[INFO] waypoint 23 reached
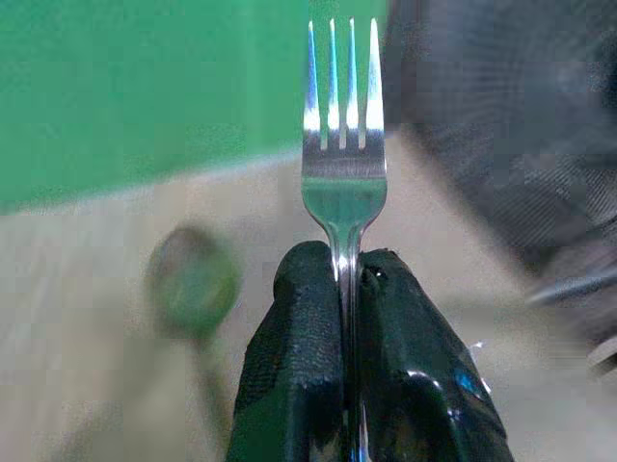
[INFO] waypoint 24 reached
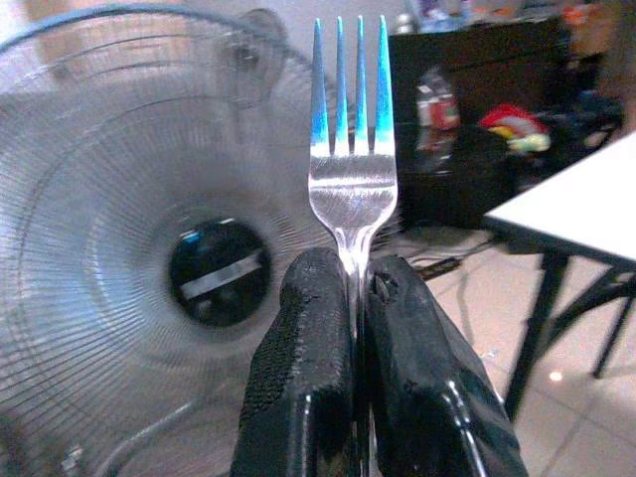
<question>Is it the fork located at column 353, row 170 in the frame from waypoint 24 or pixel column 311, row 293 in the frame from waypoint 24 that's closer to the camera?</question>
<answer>Pretty sure it's pixel column 311, row 293 in the frame from waypoint 24.</answer>
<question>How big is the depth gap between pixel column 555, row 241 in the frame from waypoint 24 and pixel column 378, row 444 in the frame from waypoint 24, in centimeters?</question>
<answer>Looks like 39.6 cm.</answer>
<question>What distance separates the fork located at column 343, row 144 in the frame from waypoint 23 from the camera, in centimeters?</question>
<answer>Looks like 11.5 cm.</answer>
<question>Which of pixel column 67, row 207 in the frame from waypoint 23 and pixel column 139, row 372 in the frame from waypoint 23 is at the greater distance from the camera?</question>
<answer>It would be pixel column 67, row 207 in the frame from waypoint 23.</answer>
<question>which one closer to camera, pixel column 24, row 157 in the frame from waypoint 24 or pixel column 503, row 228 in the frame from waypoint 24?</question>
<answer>Pixel column 24, row 157 in the frame from waypoint 24, by the look of it.</answer>
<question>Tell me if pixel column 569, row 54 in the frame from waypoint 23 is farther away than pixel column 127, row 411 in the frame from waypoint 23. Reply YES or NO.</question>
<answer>YES</answer>
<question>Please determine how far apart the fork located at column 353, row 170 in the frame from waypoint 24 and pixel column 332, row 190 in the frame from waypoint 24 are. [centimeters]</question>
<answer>The distance is about 0.9 cm.</answer>
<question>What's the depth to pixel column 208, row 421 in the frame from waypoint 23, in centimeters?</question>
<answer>Roughly 16.7 cm from the viewpoint.</answer>
